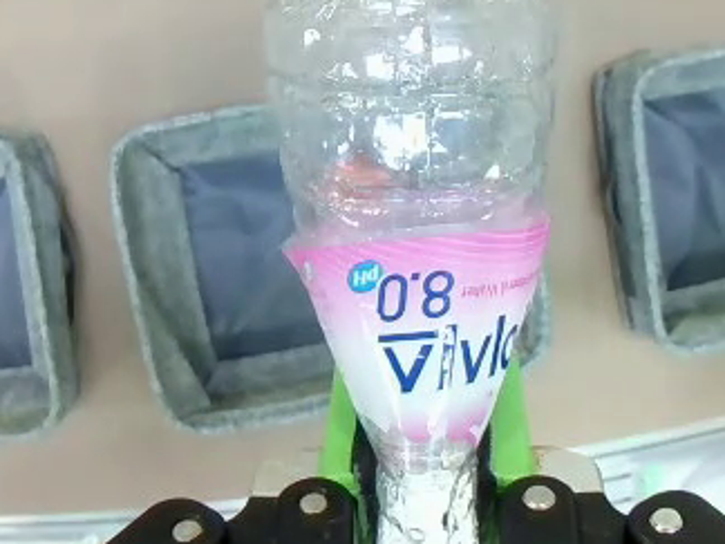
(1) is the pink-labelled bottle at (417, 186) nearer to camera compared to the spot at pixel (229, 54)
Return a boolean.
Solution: true
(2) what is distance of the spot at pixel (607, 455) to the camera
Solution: 83.3 centimeters
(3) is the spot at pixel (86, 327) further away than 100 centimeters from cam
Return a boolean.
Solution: false
